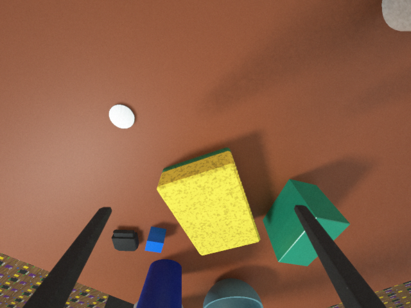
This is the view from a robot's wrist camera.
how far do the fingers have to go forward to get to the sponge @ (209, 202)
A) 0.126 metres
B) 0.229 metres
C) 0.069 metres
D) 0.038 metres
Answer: D)
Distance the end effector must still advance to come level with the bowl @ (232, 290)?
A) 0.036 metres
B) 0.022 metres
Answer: A)
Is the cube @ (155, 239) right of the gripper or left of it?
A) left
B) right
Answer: A)
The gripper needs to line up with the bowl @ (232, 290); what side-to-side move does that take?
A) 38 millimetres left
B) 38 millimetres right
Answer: B)
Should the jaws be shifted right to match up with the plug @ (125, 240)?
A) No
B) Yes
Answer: A)
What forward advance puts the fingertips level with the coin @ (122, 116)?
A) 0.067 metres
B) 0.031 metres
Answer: A)
